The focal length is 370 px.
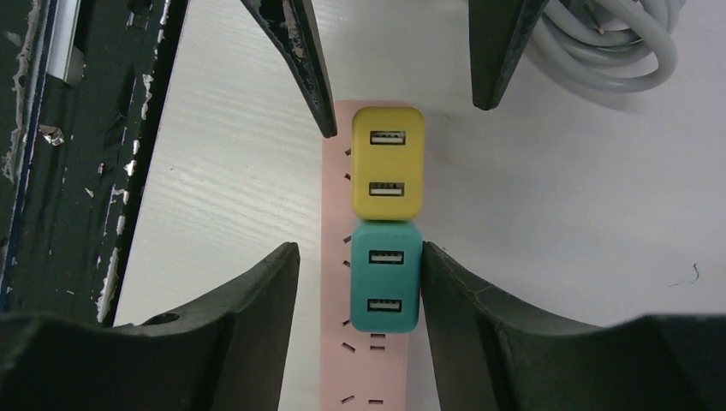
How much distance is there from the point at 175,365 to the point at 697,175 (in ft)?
0.82

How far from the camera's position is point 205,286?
0.703ft

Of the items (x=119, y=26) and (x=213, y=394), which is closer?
(x=213, y=394)

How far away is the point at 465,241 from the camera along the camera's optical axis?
0.20 meters

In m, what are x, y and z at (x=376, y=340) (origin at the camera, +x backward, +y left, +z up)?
(-0.182, -0.007, -0.066)

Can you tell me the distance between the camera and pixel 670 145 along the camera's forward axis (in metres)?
0.19

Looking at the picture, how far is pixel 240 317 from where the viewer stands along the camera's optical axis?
8.0cm

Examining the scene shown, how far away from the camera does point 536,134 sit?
195 millimetres

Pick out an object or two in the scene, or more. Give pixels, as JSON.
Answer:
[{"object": "grey cable coil", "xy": [599, 47]}]

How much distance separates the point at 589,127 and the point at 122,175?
257 mm

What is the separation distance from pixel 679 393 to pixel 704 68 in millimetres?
231

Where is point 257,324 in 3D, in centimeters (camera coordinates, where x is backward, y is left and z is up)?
(-9.2, 2.6, -2.9)

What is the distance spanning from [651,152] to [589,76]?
56mm

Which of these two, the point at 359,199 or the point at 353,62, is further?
the point at 353,62

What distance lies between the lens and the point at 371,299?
134 millimetres

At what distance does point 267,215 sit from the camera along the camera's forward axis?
0.21 m

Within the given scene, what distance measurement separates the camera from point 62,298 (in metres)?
0.22

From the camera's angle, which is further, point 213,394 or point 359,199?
point 359,199
